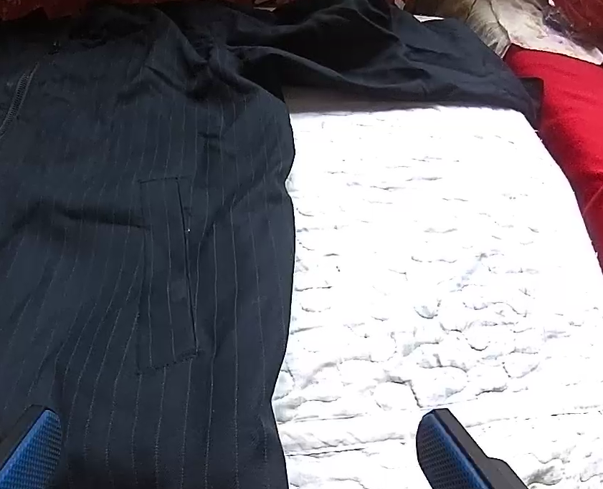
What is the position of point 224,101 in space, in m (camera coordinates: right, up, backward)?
(-0.058, 0.115, -0.332)

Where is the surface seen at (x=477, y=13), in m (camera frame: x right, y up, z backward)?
(0.334, 0.418, -0.676)

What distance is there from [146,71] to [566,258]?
1.275 feet

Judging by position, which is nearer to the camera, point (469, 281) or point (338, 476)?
point (338, 476)

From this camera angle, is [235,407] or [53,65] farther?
[53,65]

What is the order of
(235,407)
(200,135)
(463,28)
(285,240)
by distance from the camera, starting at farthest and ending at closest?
(463,28)
(200,135)
(285,240)
(235,407)

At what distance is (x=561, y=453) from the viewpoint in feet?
0.703

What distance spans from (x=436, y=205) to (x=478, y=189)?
0.160ft

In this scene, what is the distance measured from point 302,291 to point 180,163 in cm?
12.6

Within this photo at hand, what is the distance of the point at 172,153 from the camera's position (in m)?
0.301

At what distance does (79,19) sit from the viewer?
0.431m

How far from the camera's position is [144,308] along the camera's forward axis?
0.199 metres

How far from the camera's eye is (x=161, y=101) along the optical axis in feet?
1.126

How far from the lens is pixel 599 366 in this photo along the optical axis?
0.254 metres

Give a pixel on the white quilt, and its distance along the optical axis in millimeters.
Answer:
(429, 281), 271 millimeters

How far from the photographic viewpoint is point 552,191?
34.8cm

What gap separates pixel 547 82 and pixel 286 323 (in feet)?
1.900

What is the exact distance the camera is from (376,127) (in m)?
0.353
